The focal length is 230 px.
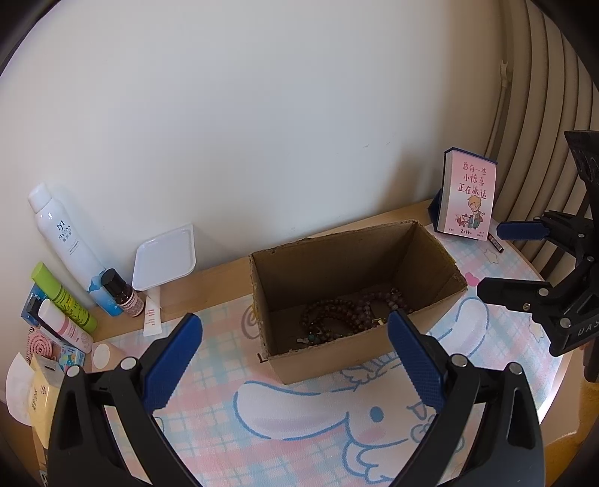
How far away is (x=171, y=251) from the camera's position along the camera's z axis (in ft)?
0.895

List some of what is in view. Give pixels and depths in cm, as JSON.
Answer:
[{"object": "open cardboard box", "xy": [330, 270], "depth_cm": 24.0}, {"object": "pastel mat", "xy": [300, 431], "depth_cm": 18.3}, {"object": "pink card-covered book", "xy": [468, 199], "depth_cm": 30.9}, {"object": "white tray", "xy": [165, 259], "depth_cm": 26.4}]

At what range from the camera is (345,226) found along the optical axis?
15.86 inches

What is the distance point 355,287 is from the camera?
0.280m

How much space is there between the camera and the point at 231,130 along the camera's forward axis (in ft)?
0.809

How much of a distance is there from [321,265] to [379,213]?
10.67 inches

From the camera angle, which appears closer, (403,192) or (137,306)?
(137,306)

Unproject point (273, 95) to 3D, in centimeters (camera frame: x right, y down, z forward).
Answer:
(-2.7, -19.2, 23.5)

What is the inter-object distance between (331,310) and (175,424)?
0.237 meters

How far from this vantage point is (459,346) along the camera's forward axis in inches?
8.84

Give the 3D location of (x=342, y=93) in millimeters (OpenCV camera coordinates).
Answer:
(65, -218, 260)

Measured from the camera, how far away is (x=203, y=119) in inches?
8.79

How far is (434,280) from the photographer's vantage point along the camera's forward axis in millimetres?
206

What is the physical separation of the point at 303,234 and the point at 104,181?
329mm

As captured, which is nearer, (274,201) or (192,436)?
(192,436)

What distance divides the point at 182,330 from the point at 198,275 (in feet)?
0.908

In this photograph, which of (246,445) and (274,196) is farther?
(274,196)

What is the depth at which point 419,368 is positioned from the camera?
0.068 m
